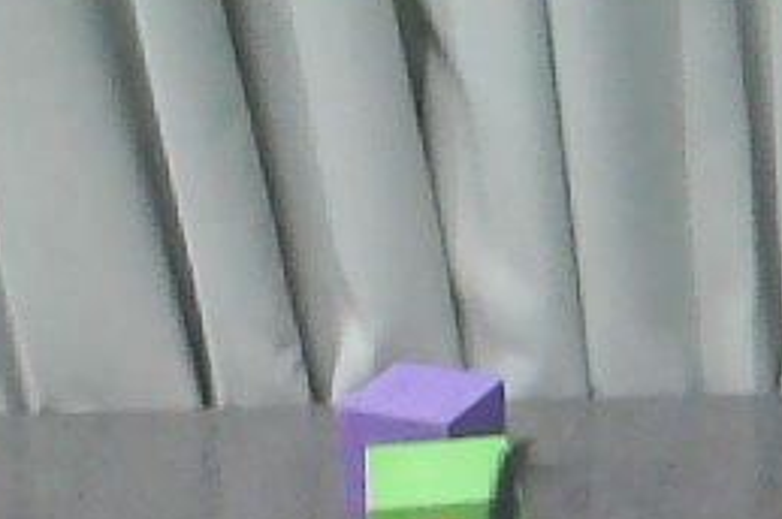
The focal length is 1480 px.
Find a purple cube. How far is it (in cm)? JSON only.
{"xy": [412, 402], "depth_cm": 68.4}
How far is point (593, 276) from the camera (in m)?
0.82
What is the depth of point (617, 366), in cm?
83.1
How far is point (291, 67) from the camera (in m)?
0.81
